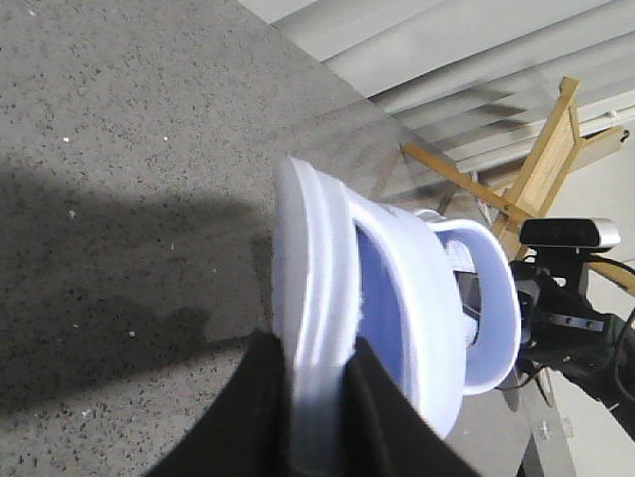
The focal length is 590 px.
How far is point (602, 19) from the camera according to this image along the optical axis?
774 millimetres

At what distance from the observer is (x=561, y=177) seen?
1.075 m

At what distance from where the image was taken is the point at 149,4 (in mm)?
401

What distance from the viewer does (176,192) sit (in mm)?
379

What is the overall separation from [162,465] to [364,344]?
0.048 metres

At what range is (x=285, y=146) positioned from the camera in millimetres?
553

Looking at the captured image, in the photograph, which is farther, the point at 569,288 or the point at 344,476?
the point at 569,288

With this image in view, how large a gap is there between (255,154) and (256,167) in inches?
0.48

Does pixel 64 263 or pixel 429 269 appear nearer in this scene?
pixel 429 269

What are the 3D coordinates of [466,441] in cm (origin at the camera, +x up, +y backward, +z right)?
(-27.4, -82.1, 20.2)

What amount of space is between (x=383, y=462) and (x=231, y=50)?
0.469 meters

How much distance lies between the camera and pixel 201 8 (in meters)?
0.467

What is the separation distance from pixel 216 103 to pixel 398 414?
15.72 inches

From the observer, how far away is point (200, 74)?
0.441 m

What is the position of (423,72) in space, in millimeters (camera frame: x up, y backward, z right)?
(229, -807, 146)

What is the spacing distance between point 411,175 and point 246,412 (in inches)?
36.43

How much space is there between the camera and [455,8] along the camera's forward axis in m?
0.663

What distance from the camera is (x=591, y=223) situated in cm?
45.9

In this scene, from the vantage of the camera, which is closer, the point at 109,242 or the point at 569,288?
the point at 109,242

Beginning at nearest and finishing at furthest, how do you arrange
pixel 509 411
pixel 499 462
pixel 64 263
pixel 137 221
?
pixel 64 263 → pixel 137 221 → pixel 499 462 → pixel 509 411

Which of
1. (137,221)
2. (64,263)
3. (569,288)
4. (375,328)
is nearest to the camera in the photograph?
(375,328)

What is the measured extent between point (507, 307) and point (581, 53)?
2.071 ft

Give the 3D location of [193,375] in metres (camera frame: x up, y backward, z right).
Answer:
(-0.080, -0.351, -0.073)
